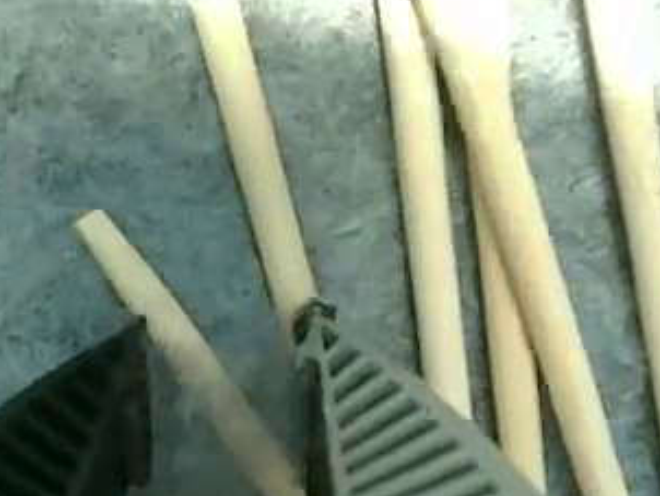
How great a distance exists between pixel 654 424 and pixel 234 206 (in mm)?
64

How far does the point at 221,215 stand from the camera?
4.79 inches

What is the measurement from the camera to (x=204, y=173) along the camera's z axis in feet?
0.391

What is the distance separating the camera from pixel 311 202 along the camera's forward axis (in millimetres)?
122

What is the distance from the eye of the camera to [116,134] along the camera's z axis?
116mm

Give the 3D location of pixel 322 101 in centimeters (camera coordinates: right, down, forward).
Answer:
(-0.1, -1.7, 11.8)

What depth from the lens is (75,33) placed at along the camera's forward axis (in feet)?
0.364

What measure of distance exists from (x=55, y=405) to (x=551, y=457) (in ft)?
0.224

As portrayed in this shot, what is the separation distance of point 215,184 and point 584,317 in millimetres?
50

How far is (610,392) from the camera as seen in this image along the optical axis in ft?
0.448

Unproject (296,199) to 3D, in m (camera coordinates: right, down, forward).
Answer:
(-0.004, -0.006, 0.122)

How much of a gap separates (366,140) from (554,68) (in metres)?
0.023

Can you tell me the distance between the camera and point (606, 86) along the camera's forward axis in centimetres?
12.0

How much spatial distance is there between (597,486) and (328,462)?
0.168 feet

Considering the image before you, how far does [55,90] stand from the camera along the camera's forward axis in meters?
0.113

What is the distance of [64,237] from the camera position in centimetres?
12.0

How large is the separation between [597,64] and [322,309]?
44mm

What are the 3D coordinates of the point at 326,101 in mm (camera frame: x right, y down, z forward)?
(0, -17, 118)
